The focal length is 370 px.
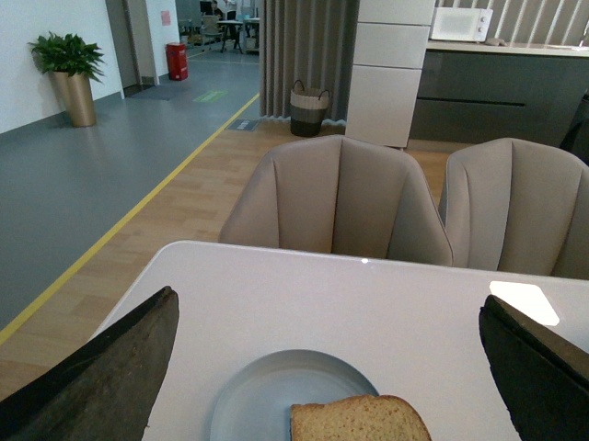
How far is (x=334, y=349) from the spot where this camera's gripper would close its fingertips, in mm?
455

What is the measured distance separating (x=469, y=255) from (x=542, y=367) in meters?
0.849

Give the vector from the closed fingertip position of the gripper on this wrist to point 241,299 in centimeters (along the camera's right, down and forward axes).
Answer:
(-9.8, 10.3, 52.3)

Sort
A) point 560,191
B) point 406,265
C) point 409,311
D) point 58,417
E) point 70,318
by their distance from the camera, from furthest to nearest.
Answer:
point 70,318
point 560,191
point 406,265
point 409,311
point 58,417

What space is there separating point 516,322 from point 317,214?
73.3 centimetres

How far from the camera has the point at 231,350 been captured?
523mm

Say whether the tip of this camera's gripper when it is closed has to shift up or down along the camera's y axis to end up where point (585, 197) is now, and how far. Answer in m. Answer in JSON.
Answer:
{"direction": "up", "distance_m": 0.084}

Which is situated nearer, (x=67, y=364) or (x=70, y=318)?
(x=67, y=364)

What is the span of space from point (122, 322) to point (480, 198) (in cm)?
87.9

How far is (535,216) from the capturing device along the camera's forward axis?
855 millimetres

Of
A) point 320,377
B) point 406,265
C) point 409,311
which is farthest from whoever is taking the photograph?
point 406,265

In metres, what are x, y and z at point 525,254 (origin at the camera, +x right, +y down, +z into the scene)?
(0.564, 0.071, 0.886)

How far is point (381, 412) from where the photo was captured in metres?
0.391

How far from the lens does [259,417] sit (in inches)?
16.68

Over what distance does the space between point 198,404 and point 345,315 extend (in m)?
0.260

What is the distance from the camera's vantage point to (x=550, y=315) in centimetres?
61.0

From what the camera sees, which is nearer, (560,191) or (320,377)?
(320,377)

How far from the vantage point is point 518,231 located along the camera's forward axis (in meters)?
0.870

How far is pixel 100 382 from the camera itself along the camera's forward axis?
66 millimetres

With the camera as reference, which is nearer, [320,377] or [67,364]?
[67,364]

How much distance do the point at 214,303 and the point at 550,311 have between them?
22.37 inches

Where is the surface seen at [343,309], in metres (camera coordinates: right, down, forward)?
(0.082, 0.138, 0.608)

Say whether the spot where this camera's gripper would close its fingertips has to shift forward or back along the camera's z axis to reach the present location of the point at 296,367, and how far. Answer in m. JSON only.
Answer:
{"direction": "forward", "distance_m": 0.379}

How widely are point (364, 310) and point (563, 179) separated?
1.970ft

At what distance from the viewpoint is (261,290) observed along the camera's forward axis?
646 mm

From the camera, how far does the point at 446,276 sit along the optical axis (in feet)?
2.275

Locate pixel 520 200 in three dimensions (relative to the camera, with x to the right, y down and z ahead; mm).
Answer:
(528, -58, 850)
